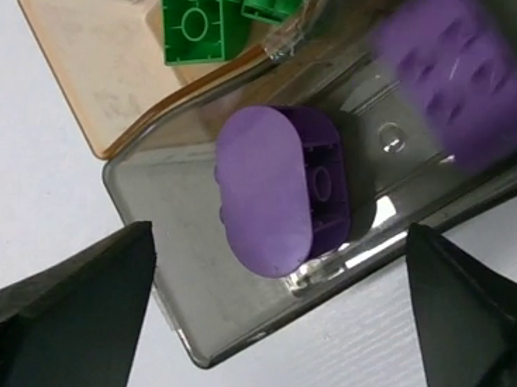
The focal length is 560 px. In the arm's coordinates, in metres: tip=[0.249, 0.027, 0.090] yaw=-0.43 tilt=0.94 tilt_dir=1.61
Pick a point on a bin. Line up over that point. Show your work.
Bin: at (185, 255)
Going straight down, the gripper lands at: (386, 205)
Offset right in the picture ≈ -0.056 m
Offset up in the picture ≈ -0.016 m
Picture right, in the arm's axes = (cos(yaw), sin(yaw)) = (cos(-0.43), sin(-0.43)) = (0.909, -0.417)
Picture up, in the arm's axes = (-sin(yaw), cos(yaw)) = (0.417, 0.909)
Move = offset right × picture right + offset up × picture up = -0.056 × (0.909, -0.417) + (-0.016) × (0.417, 0.909) = (-0.058, 0.009) m
Target = tip + move = (0.249, 0.027) + (-0.058, 0.009) = (0.191, 0.036) m
Distance to move = √((-0.058)² + 0.009²) = 0.059 m
Lined up to begin with (within 0.02 m)? 0.059 ≥ 0.02, so no
